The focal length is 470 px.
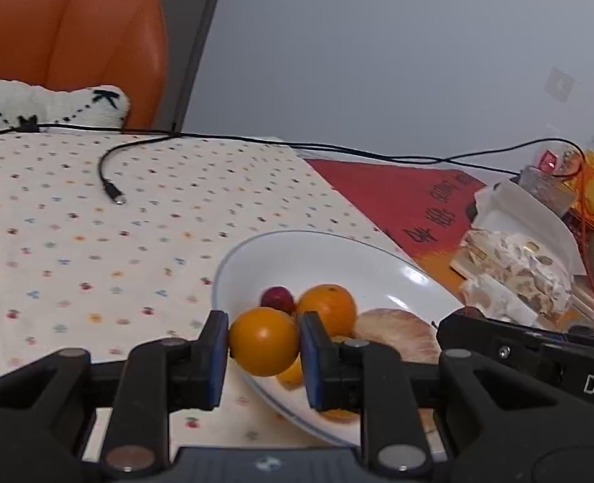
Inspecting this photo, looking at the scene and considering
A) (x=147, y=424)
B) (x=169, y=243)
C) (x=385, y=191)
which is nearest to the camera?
(x=147, y=424)

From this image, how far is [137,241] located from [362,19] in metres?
1.005

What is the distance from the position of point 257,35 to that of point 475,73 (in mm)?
828

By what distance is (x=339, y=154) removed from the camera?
28.15 inches

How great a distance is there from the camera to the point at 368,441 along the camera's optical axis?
0.068 metres

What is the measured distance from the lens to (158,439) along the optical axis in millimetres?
66

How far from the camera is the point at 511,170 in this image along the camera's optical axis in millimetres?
850

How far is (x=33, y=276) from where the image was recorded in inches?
10.58

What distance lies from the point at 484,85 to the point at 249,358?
35.97 inches

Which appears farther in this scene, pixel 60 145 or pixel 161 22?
pixel 161 22

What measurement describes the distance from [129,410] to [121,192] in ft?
1.121

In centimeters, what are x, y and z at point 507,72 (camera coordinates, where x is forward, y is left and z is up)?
(83.0, -43.5, 33.5)

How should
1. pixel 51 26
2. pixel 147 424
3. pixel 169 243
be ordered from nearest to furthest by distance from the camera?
pixel 147 424, pixel 169 243, pixel 51 26

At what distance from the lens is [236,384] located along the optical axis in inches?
10.32

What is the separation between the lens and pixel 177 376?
0.332 feet

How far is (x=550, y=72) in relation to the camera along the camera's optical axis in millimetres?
757

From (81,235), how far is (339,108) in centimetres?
98.3

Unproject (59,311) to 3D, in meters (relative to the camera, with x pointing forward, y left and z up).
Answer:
(0.253, 0.143, -0.045)

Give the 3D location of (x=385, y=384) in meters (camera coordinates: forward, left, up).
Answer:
(0.088, -0.018, -0.028)

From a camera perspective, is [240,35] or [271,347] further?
[240,35]

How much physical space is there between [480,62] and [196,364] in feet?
3.152

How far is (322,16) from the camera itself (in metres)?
1.212
